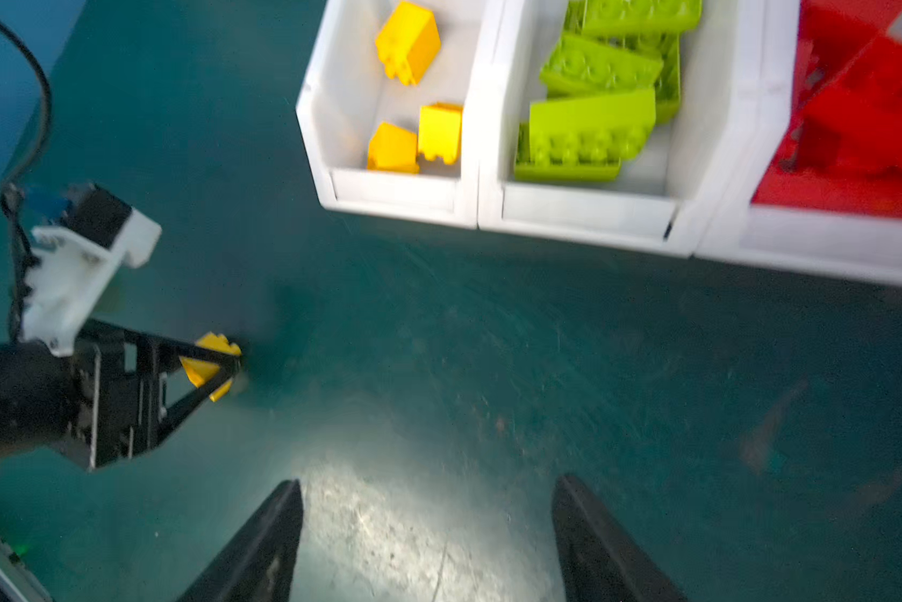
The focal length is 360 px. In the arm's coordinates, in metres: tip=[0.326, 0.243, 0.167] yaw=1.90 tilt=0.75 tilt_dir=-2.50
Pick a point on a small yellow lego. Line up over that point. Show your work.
Small yellow lego: pixel (409, 37)
Where the gripper would land: (484, 446)
Error right in the picture ≈ -0.038 m
Error up in the picture ≈ 0.274 m
Picture right, in the arm's axes = (cos(yaw), sin(yaw)) = (cos(1.90), sin(1.90)) = (-0.323, 0.946)
Picture up, in the arm's axes = (-sin(yaw), cos(yaw)) = (-0.946, -0.323)
Move = error right × picture right + error up × picture up = -0.038 × (-0.323, 0.946) + 0.274 × (-0.946, -0.323) = (-0.247, -0.124) m
New position = tip + move = (0.326, 0.243) + (-0.247, -0.124) = (0.079, 0.119) m
Length of the move = √((-0.247)² + (-0.124)²) = 0.276 m
Already lined up (within 0.02 m)? 0.276 ≥ 0.02, so no
